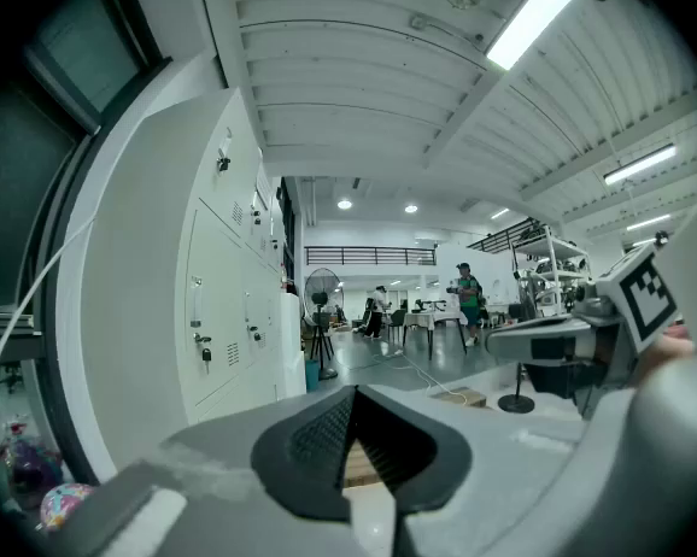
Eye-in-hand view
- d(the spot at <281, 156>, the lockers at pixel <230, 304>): 1.88 meters.
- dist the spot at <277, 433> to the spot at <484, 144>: 2.78 meters.
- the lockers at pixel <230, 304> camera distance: 0.49 meters.
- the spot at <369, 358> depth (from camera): 2.90 meters.
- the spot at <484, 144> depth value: 1.59 meters.
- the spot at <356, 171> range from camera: 1.92 meters.
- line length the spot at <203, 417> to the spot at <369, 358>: 2.92 meters.
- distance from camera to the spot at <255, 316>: 0.69 meters.
